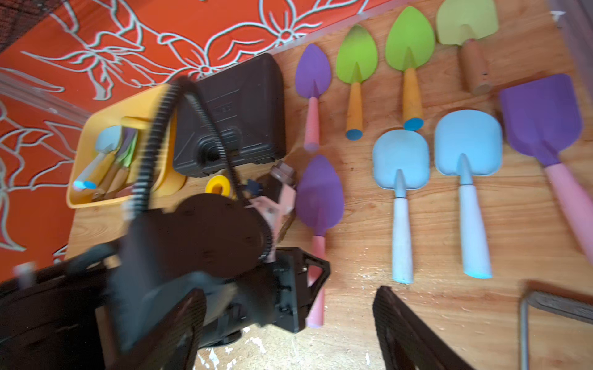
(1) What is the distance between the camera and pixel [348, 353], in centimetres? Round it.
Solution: Around 29 centimetres.
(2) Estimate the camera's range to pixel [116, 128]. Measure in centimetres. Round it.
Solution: 59 centimetres from the camera.
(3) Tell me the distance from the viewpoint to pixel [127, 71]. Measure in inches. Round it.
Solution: Estimated at 22 inches.
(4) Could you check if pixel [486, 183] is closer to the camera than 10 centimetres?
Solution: no
